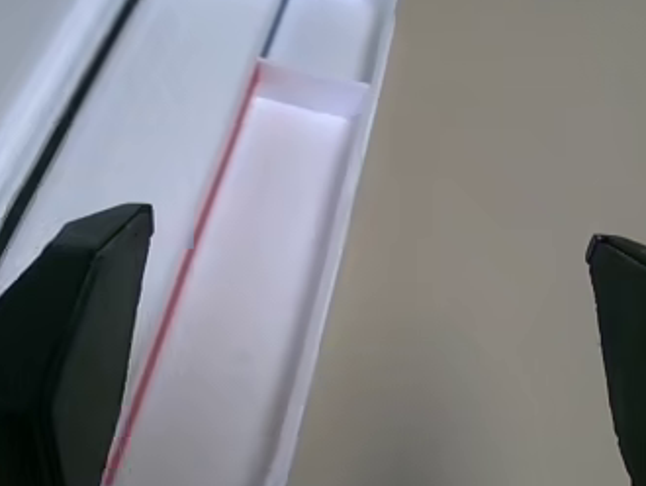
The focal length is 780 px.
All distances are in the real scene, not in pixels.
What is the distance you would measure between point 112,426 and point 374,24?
0.196 meters

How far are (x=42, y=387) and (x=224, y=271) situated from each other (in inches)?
5.09

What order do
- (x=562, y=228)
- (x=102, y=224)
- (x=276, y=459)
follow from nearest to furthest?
1. (x=102, y=224)
2. (x=276, y=459)
3. (x=562, y=228)

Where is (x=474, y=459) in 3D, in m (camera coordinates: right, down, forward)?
(0.036, 0.052, 0.188)

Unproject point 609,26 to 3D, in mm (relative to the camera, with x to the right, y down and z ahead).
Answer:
(103, -78, 278)

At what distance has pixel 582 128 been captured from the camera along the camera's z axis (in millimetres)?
248

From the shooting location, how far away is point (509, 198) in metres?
0.229

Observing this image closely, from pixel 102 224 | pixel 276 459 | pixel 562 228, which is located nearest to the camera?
pixel 102 224

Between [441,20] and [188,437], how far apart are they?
0.171m

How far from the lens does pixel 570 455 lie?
0.191 m

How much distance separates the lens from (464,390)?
19.6 cm

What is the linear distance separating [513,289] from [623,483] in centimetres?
5.5

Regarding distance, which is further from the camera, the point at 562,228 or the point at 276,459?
the point at 562,228

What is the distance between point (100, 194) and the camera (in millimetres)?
215

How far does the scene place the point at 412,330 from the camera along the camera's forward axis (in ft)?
0.669

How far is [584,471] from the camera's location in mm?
189

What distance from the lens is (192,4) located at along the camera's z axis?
261mm

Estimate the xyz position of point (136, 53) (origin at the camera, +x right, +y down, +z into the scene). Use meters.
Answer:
(-0.060, -0.061, 0.246)

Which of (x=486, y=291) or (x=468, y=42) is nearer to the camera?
(x=486, y=291)

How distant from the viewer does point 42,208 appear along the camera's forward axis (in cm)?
21.0

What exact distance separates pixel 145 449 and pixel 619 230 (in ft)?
0.476
